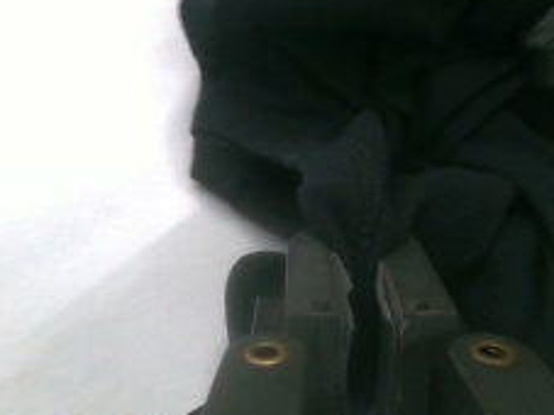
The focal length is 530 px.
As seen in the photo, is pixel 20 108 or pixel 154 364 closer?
pixel 154 364

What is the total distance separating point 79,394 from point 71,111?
12.7 centimetres

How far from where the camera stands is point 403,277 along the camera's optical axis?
91 millimetres

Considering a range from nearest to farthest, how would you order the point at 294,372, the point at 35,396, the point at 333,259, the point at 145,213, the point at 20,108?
the point at 294,372 → the point at 333,259 → the point at 35,396 → the point at 145,213 → the point at 20,108

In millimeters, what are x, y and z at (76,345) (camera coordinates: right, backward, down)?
(-63, -166, 43)

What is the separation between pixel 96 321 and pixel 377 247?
0.107 metres

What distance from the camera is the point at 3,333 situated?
0.543 ft

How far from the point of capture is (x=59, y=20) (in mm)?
274

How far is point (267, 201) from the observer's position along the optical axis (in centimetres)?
20.5

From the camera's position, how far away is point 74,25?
27.4 centimetres

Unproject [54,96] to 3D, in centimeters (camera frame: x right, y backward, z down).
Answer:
(-9.7, -23.8, -4.8)

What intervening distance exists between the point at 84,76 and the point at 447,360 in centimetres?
22.7

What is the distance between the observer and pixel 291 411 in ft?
0.194

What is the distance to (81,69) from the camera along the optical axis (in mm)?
253

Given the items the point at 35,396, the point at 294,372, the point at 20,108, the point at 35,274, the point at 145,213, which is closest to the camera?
the point at 294,372

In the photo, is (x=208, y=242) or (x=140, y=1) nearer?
(x=208, y=242)

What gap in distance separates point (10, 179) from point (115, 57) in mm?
87

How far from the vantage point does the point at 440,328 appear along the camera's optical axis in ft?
0.254

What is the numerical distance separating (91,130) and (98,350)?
0.101 meters

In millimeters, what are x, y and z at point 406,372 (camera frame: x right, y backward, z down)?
(19, -78, 25)

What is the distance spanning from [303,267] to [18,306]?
4.63 inches

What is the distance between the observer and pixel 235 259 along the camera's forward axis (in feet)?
0.642

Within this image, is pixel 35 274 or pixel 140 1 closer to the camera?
pixel 35 274
